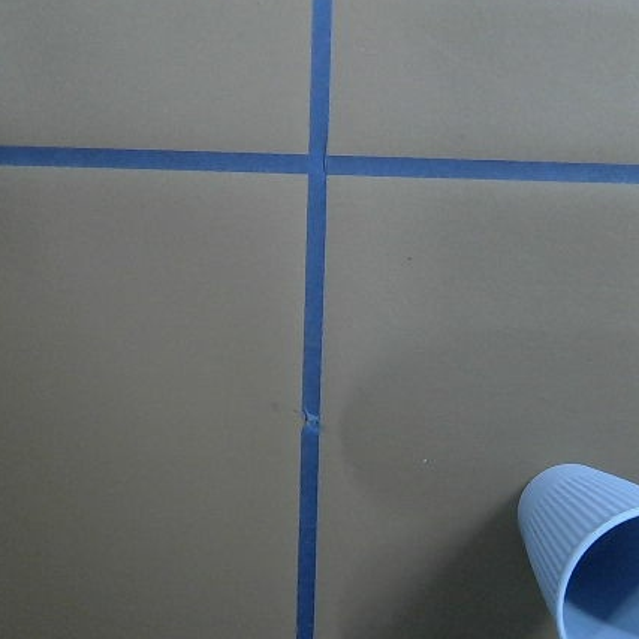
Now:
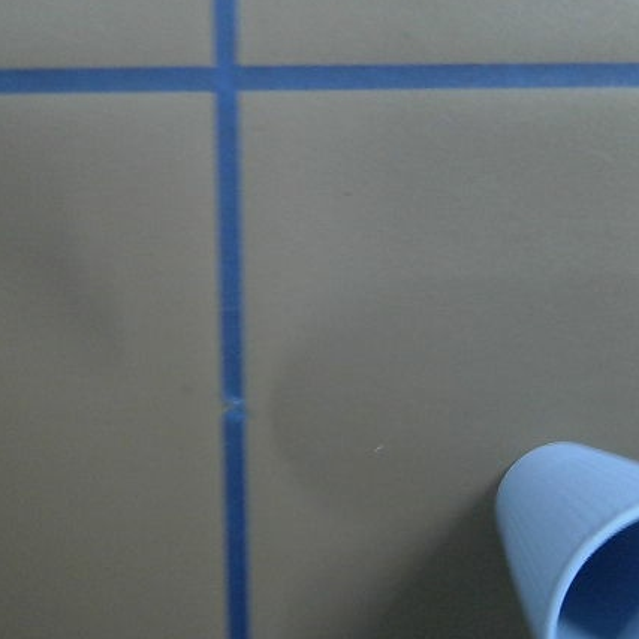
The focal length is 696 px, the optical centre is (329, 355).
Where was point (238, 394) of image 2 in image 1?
[315, 412]
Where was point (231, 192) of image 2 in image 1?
[318, 253]
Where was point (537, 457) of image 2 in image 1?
[552, 473]
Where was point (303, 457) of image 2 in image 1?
[363, 465]
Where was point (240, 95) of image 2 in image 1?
[328, 177]
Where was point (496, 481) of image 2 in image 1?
[518, 490]
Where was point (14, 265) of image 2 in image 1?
[145, 303]
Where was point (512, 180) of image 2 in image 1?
[541, 253]
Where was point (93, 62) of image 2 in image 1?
[217, 148]
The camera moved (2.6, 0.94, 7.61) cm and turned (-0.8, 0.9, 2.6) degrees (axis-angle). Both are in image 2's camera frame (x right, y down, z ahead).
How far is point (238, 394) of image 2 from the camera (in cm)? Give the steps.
In image 1: (315, 412)
Lens distortion: small
Corrected for the turn = (315, 412) rotated by (0.8, -0.9, -2.6) degrees = (306, 403)
Shift in x = 306 − 238 = 68 px
Pixels from centre = 306 − 329 = -23 px
Depth = (focal length × move right − pixels from centre × move ahead) ÷ shift = (696 × 2.6 − (-23) × 7.61) ÷ 68 = (1809.6 − (-175.03)) ÷ 68 = 1984.63 ÷ 68 = 29.2 cm
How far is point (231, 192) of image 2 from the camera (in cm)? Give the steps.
In image 1: (318, 253)
Lens distortion: small
Corrected for the turn = (318, 253) rotated by (0.8, -0.9, -2.6) degrees = (302, 244)
Shift in x = 302 − 231 = 71 px
Pixels from centre = 302 − 329 = -27 px
Depth = (focal length × move right − pixels from centre × move ahead) ÷ shift = (696 × 2.6 − (-27) × 7.61) ÷ 71 = (1809.6 − (-205.47)) ÷ 71 = 2015.07 ÷ 71 = 28.4 cm
